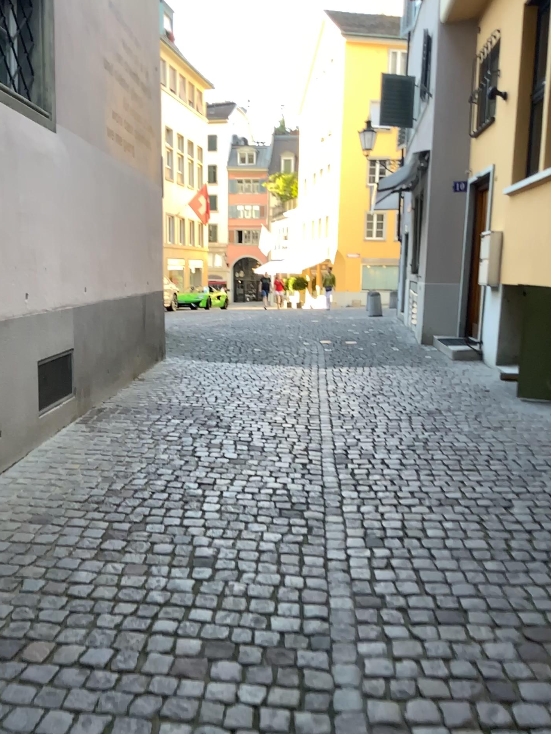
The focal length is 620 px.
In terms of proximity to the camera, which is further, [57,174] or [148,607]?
[57,174]

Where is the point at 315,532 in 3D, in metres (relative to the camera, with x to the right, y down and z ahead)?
(0.20, 0.81, 3.06)

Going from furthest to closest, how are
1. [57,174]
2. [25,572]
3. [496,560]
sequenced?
[57,174] → [496,560] → [25,572]

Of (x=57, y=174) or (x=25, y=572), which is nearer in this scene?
(x=25, y=572)

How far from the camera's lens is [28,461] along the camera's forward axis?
154 inches

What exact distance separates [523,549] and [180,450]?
2.33 metres

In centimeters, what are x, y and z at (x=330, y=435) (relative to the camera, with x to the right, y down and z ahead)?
(42, 53, 480)

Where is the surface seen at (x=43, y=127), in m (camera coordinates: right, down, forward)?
(-1.46, -1.51, 3.89)

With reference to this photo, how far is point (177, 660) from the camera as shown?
2.02m

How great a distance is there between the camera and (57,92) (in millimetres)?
4167

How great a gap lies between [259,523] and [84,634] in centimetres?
117

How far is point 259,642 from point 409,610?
0.61m

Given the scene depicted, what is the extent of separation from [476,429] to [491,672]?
10.1 ft

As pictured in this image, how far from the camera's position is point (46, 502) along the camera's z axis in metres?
3.25

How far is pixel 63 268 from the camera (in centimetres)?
439

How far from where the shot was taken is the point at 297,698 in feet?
6.12

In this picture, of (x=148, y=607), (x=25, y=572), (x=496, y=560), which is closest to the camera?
(x=148, y=607)

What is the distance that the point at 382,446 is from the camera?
449 centimetres

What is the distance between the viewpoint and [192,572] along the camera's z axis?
102 inches

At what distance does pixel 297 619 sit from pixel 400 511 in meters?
1.19

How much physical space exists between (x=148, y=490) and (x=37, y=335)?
4.31 feet

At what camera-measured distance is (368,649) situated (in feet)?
7.00
